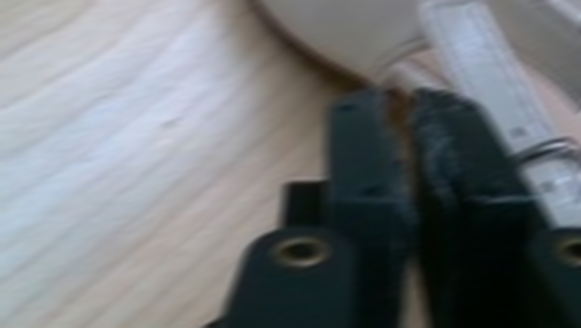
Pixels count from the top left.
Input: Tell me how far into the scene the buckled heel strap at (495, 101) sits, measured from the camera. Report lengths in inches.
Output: Around 3.9 inches.
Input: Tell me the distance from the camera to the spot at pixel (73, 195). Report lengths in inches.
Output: Around 5.6 inches.
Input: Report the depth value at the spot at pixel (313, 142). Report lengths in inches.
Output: Around 6.4 inches.
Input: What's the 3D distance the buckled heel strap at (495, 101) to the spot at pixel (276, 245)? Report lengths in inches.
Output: Around 1.7 inches.
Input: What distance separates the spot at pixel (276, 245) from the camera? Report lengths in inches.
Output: Around 2.9 inches.
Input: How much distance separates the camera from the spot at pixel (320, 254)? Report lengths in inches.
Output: Around 2.9 inches.
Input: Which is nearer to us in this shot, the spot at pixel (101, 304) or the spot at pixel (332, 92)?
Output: The spot at pixel (101, 304).
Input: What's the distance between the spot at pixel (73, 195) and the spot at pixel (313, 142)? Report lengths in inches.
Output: Around 2.2 inches.
